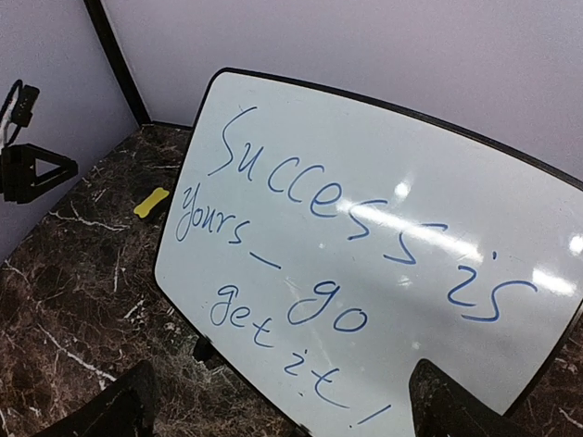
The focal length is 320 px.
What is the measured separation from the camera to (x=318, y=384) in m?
0.25

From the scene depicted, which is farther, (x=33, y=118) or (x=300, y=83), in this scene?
(x=33, y=118)

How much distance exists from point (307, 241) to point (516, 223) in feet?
0.54

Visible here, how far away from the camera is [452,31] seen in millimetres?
319

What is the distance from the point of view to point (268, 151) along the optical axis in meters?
0.29

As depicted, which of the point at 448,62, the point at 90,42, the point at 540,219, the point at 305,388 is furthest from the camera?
the point at 90,42

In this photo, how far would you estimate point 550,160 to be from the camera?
35.0cm

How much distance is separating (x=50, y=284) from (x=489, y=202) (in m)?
0.64

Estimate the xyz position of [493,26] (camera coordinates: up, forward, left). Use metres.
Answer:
(0.233, 0.283, -0.247)

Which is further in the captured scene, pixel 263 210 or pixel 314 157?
pixel 263 210

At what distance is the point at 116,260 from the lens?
1.533 feet

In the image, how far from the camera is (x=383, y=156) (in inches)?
8.96

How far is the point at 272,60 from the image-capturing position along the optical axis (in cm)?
49.2

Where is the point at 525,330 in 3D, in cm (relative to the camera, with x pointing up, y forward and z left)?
(-7.4, 16.2, -15.6)

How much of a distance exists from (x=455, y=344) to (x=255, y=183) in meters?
0.22

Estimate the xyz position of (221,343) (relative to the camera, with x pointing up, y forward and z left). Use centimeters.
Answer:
(-13.6, 32.2, 7.6)

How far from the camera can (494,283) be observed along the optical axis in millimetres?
178

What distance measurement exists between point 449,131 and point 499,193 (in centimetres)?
5.4

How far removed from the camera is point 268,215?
0.29 m

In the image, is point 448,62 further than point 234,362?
Yes

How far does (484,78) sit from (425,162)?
0.25 metres

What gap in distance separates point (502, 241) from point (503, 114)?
283 millimetres

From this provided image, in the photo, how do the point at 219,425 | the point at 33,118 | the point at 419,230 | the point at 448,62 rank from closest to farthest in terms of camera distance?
the point at 419,230, the point at 219,425, the point at 448,62, the point at 33,118
